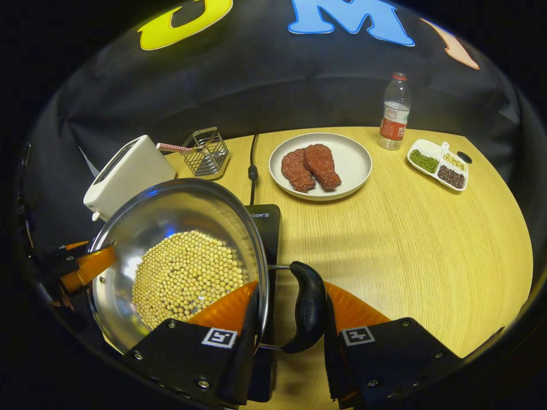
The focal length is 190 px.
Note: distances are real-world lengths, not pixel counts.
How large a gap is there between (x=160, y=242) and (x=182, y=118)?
416mm

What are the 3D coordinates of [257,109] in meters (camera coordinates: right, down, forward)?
(-0.051, -0.310, 0.454)

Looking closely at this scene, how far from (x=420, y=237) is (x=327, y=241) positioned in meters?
0.163

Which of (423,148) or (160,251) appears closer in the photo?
(160,251)

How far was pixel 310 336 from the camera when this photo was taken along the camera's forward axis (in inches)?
3.21

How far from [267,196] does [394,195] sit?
245 mm

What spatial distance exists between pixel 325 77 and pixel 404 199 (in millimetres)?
392

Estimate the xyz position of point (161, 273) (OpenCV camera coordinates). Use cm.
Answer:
(-15.6, 10.5, 20.0)

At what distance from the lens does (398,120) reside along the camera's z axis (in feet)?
0.964

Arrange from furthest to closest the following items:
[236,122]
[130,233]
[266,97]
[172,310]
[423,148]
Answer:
[236,122] > [266,97] > [423,148] > [130,233] > [172,310]

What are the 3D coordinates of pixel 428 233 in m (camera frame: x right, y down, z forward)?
(0.260, 0.053, 0.221)

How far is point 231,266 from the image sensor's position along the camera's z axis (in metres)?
0.196

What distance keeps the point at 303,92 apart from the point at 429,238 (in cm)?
48.1

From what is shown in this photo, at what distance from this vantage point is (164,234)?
237 millimetres

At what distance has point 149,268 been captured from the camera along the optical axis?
0.208 metres

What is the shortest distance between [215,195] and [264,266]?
105mm

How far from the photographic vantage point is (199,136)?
45.3 centimetres

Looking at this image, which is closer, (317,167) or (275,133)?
(317,167)

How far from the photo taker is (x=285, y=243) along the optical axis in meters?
0.287

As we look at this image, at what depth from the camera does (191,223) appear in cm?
23.1

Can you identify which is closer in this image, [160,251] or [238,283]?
[238,283]

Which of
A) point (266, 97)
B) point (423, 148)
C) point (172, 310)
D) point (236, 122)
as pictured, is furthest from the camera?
point (236, 122)

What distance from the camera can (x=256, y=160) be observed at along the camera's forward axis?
42.9 centimetres
